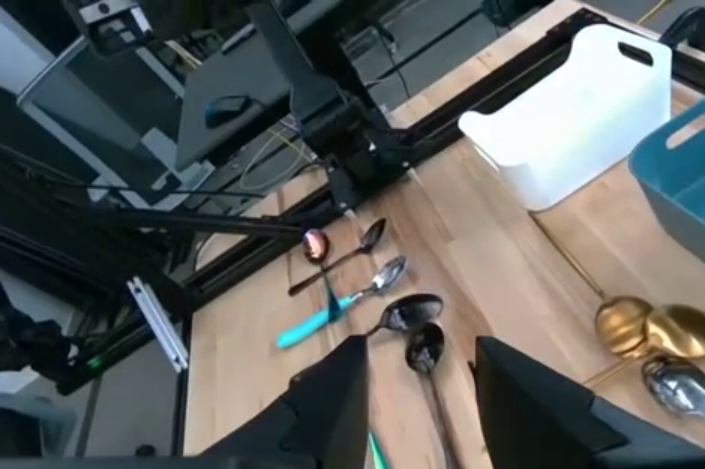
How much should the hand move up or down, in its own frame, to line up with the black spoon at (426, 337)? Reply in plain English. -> Move 0.187 m down.
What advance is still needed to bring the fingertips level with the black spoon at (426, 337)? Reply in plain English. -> About 0.348 m along the axis.
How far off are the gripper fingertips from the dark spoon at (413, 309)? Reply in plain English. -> It's 0.428 m.
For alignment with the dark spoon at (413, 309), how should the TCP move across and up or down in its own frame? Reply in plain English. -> Move the gripper 0.023 m right and 0.175 m down.
